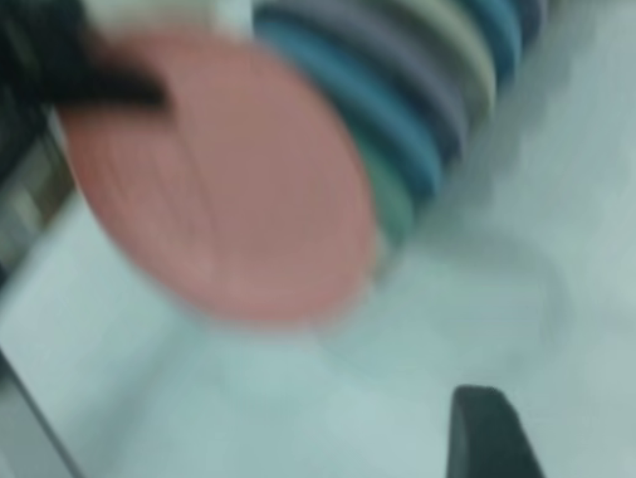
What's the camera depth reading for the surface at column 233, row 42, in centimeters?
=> 37.7
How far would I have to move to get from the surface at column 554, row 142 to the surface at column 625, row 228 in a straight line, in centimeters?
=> 9.2
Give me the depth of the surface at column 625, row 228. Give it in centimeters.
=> 50.7
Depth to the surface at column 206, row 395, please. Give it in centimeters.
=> 66.5
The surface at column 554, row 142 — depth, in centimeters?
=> 56.8
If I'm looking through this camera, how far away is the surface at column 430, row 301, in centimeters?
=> 57.0
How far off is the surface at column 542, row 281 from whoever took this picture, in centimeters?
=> 52.5
